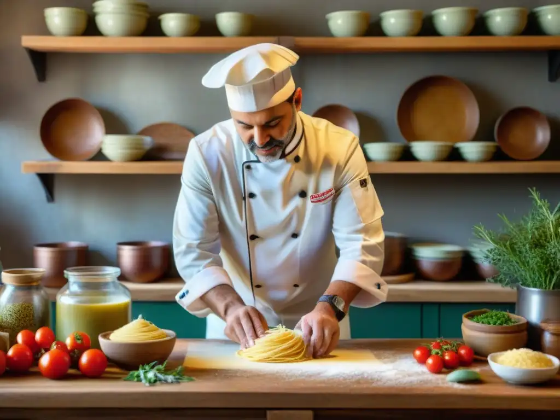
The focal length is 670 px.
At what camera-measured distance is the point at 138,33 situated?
352cm

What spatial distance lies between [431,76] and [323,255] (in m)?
1.71

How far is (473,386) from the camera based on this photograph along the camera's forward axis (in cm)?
164

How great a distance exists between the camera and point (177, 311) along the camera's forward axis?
11.2 ft

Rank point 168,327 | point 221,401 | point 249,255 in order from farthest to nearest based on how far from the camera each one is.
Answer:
point 168,327, point 249,255, point 221,401

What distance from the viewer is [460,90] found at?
3.78 m

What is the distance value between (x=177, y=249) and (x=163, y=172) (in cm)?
129

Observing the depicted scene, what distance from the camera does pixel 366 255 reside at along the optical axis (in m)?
2.21

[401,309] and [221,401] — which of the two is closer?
[221,401]

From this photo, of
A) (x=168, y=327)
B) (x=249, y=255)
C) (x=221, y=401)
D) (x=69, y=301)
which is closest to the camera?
(x=221, y=401)

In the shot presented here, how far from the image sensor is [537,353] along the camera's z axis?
1.71 meters

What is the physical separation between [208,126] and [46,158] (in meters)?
0.94

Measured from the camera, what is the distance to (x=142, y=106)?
3.80 metres

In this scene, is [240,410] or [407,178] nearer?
[240,410]

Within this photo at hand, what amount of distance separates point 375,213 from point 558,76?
2048 millimetres

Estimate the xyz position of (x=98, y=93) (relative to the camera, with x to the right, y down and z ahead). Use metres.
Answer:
(-1.02, -0.66, 3.80)

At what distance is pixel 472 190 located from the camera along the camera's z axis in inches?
151

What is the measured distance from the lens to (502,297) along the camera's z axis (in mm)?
3387

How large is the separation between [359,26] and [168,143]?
1.21m

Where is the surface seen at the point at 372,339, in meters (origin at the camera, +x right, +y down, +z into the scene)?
(0.30, 0.41, 2.14)

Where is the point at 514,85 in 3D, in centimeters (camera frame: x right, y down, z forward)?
(132, -70, 380)

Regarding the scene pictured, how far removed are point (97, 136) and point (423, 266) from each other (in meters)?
1.92
